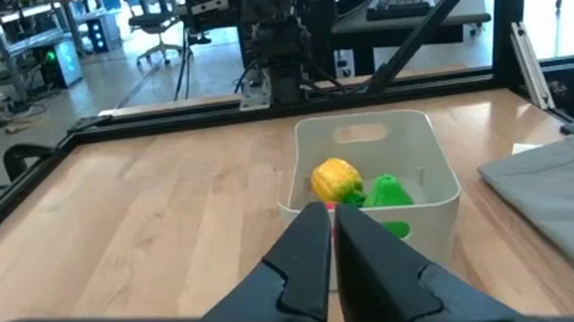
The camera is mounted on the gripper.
For the log: distance between the spot at column 51, row 100 and the tupperware at column 424, row 178, in metres?
Looks like 4.036m.
Out of the spot at column 130, row 117 and the tupperware at column 424, row 178, which is closer in?
The tupperware at column 424, row 178, it seems.
I'd like the distance from the camera to the spot at column 455, row 95. Measure in metres.
Close to 0.735m.
If I'm looking through this camera, how far away is the spot at column 115, row 87, in metres?
Depth: 3.895m.
Can you tell me which is farther away, the spot at column 267, row 81 or the spot at column 51, row 100?
Farther: the spot at column 51, row 100
How far does the spot at column 547, row 209 lie from the point of view of this shot, in metres?
That's 0.411m.
Depth estimate for the spot at column 46, row 20, please. Measure in metres.
Somewhere near 4.231m.
